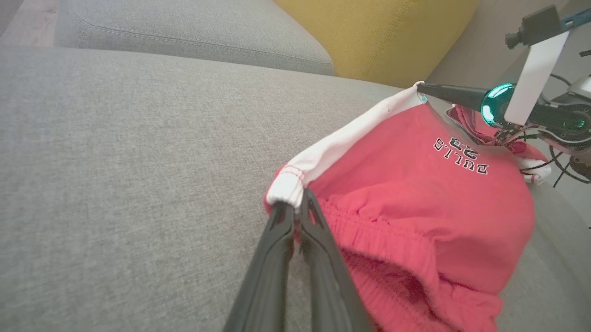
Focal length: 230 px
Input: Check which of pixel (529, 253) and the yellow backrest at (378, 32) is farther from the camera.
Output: yellow backrest at (378, 32)
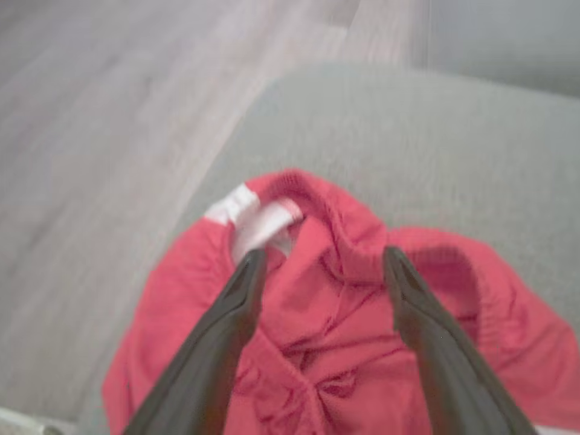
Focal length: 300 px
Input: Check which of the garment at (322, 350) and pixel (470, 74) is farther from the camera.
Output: pixel (470, 74)
